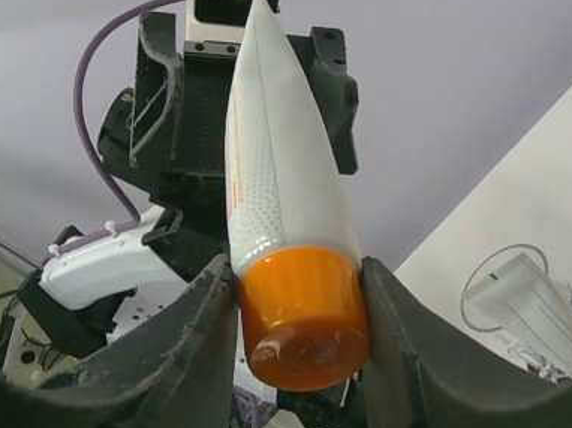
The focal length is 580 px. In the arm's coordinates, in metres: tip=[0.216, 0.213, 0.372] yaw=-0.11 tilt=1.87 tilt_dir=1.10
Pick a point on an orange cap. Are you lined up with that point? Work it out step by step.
Orange cap: pixel (301, 301)
Going straight down, the gripper lands at: (300, 269)
Gap right in the picture: about 0.006 m
Gap up in the picture: about -0.028 m
Picture right, in the arm's axes = (cos(yaw), sin(yaw)) = (cos(-0.11), sin(-0.11)) = (0.994, -0.110)
Picture up, in the arm's axes = (-sin(yaw), cos(yaw)) = (0.110, 0.994)
Move = gap right * picture right + gap up * picture up = 0.006 * (0.994, -0.110) + (-0.028) * (0.110, 0.994) = (0.003, -0.028) m
Goal = tip + move = (0.216, 0.213) + (0.003, -0.028) = (0.219, 0.185) m
Distance to move = sqrt(0.003^2 + (-0.028)^2) = 0.028 m
Lined up (within 0.02 m)? 0.028 >= 0.02, so no
